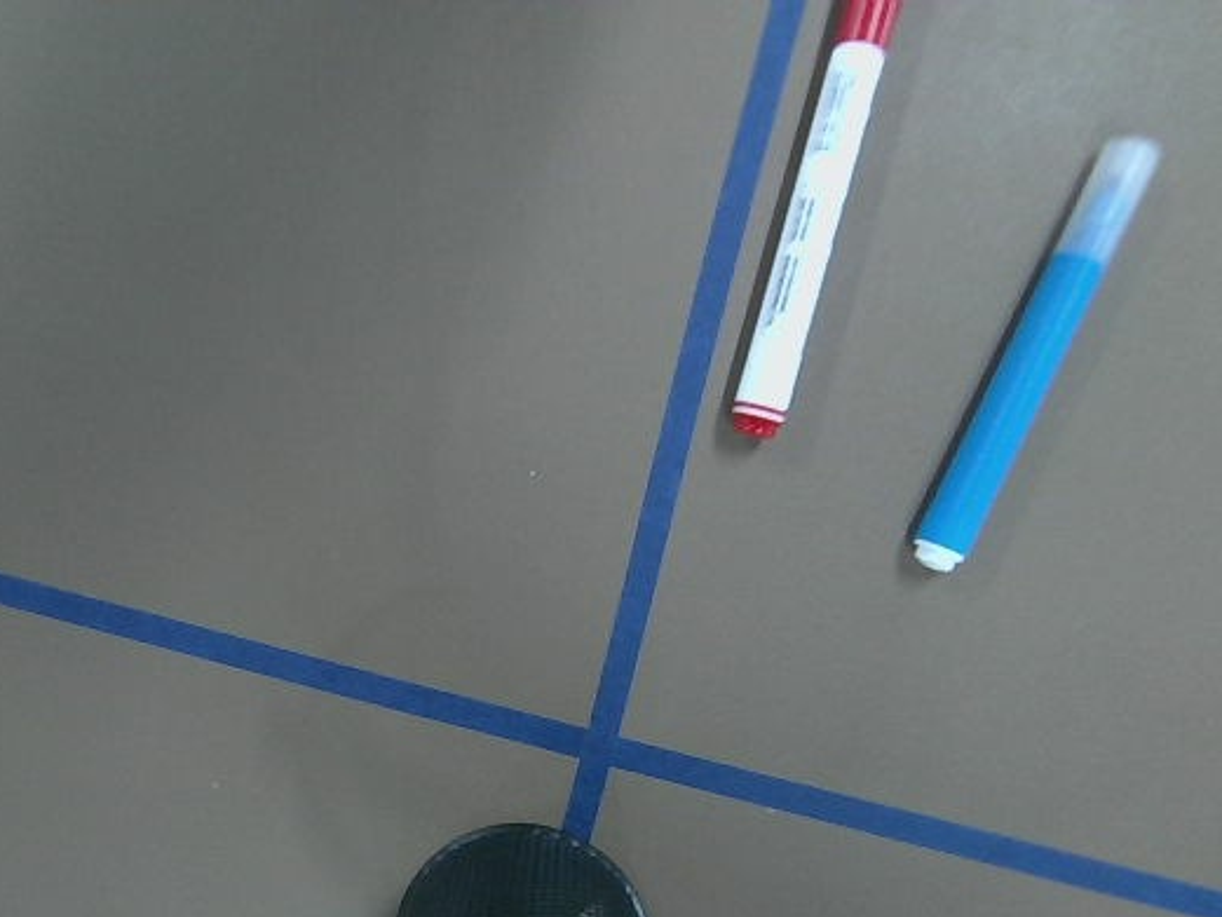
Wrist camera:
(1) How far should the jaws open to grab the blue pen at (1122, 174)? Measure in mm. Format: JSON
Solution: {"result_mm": 16}
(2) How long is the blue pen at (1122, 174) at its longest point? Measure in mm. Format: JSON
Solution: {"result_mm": 138}
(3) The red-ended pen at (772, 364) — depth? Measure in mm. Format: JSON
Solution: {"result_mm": 322}
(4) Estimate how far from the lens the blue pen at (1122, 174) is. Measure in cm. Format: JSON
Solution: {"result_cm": 31.5}
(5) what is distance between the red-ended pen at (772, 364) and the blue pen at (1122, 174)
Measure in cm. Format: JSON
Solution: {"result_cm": 11.5}
